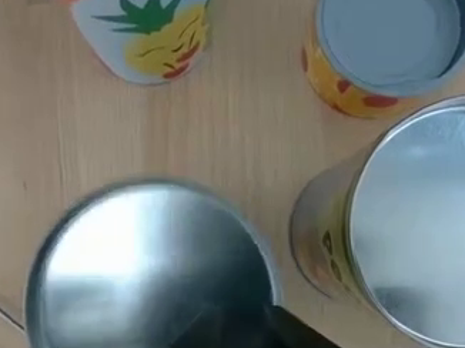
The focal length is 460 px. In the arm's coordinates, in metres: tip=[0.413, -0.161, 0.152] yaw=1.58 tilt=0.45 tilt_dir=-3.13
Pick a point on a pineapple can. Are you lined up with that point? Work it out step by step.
Pineapple can: at (141, 22)
Where the gripper would land: (239, 321)
Error right in the picture ≈ -0.029 m
Error up in the picture ≈ 0.099 m
Picture right, in the arm's axes = (cos(yaw), sin(yaw)) = (cos(1.58), sin(1.58)) = (-0.009, 1.000)
Picture up, in the arm's axes = (-sin(yaw), cos(yaw)) = (-1.000, -0.009)
Move = error right * picture right + error up * picture up = -0.029 * (-0.009, 1.000) + 0.099 * (-1.000, -0.009) = (-0.099, -0.030) m
New position = tip + move = (0.413, -0.161) + (-0.099, -0.030) = (0.314, -0.191) m
Distance to move = sqrt((-0.099)^2 + (-0.030)^2) = 0.103 m
Lined up (within 0.02 m)? 0.103 >= 0.02, so no
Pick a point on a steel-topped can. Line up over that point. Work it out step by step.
Steel-topped can: at (391, 36)
Where the gripper would land: (239, 321)
Error right in the picture ≈ 0.070 m
Error up in the picture ≈ 0.112 m
Picture right, in the arm's axes = (cos(yaw), sin(yaw)) = (cos(1.58), sin(1.58)) = (-0.009, 1.000)
Picture up, in the arm's axes = (-sin(yaw), cos(yaw)) = (-1.000, -0.009)
Move = error right * picture right + error up * picture up = 0.070 * (-0.009, 1.000) + 0.112 * (-1.000, -0.009) = (-0.113, 0.069) m
New position = tip + move = (0.413, -0.161) + (-0.113, 0.069) = (0.300, -0.092) m
Distance to move = sqrt((-0.113)^2 + 0.069^2) = 0.132 m
Lined up before moving (within 0.02 m)? 0.132 >= 0.02, so no
